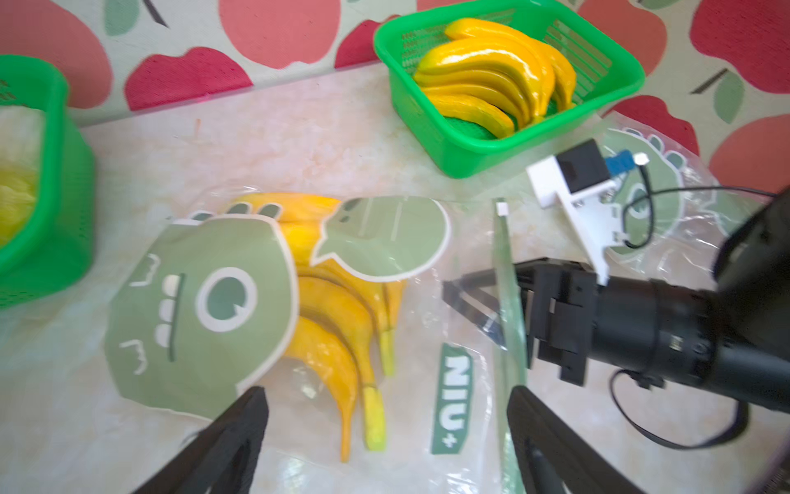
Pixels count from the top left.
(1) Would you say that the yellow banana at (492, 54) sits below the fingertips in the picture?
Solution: No
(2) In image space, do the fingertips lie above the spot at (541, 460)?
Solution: Yes
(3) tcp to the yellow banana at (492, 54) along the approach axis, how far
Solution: 38.9 cm
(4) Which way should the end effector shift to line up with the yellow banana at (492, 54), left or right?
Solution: Right
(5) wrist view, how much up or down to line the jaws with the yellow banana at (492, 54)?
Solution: Up: 13.4 cm
